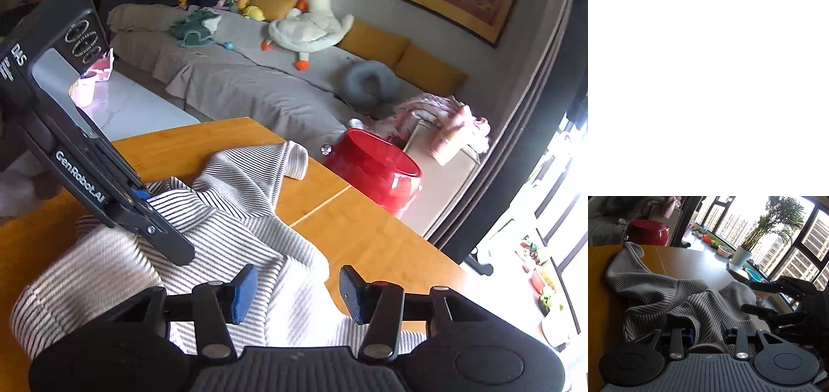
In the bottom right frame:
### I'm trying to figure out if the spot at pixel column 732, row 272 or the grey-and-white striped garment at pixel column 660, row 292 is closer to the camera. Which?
grey-and-white striped garment at pixel column 660, row 292

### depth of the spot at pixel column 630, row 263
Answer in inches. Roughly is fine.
8

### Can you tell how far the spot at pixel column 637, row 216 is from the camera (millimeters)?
550

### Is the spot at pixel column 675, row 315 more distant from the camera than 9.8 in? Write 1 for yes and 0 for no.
0

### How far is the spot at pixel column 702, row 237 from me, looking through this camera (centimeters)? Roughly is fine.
274

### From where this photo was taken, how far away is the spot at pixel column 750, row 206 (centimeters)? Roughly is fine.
187

